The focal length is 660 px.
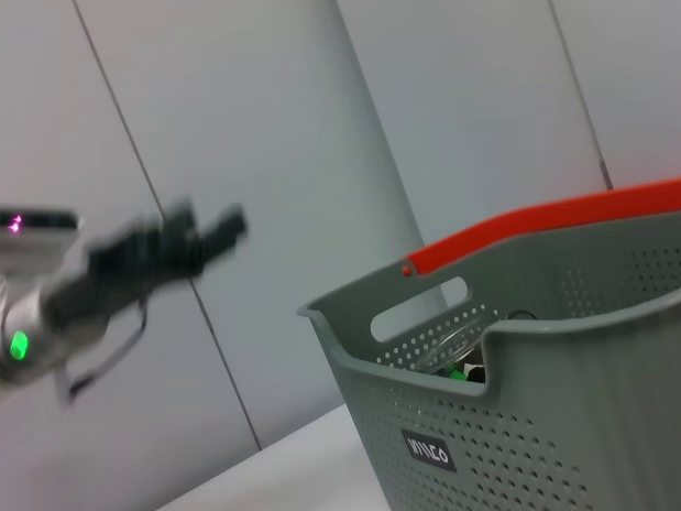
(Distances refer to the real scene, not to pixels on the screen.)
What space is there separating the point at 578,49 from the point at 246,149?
0.468 metres

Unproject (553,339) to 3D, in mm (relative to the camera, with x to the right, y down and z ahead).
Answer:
(88, 35, 275)

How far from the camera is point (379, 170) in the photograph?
38.26 inches

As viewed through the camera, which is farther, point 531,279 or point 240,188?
point 240,188

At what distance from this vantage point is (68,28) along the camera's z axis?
80.7 cm

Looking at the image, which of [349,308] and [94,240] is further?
[94,240]

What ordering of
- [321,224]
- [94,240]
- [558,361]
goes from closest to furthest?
[558,361], [94,240], [321,224]

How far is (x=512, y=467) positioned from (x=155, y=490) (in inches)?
23.69

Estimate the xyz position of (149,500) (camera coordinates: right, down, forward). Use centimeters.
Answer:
(-23.2, 29.8, 81.9)

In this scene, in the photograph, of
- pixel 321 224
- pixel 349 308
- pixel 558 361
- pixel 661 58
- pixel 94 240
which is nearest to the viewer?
pixel 558 361

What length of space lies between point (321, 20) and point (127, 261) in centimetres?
56.6

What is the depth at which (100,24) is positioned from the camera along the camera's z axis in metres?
0.822

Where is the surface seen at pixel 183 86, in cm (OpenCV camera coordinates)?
(-20.1, -21.6, 86.0)

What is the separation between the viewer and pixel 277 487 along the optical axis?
0.710m

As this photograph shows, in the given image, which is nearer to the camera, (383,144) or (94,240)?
(94,240)

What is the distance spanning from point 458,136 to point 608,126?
228mm

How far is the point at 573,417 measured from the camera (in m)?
0.290

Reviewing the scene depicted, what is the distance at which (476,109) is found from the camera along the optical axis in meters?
0.708

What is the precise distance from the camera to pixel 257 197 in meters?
0.897

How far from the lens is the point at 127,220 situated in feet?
2.709

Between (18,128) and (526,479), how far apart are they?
2.268ft

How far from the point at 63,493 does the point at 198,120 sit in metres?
0.478

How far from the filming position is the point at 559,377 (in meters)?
0.284
